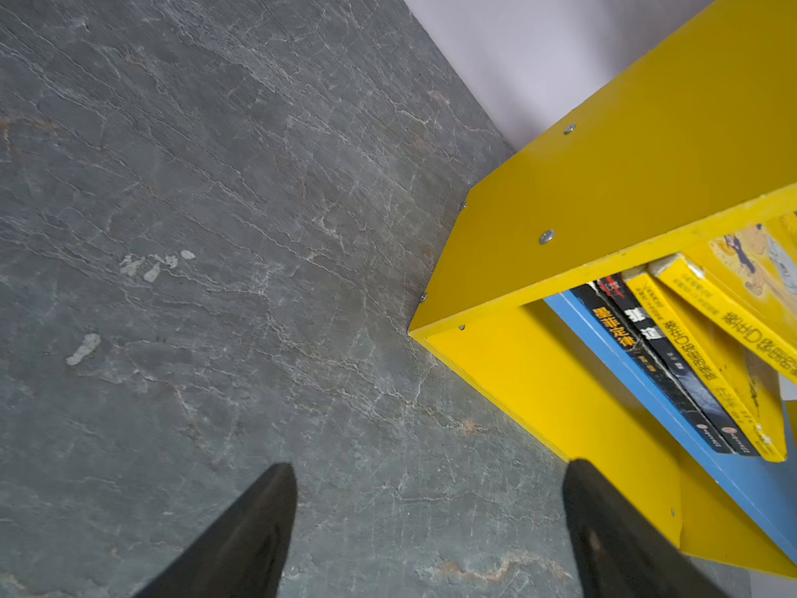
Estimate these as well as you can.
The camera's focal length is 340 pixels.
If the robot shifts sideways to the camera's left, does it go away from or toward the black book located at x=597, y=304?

Away from

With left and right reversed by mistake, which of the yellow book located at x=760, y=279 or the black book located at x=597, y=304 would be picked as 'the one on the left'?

The yellow book

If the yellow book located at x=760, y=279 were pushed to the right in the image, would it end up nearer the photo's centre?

No

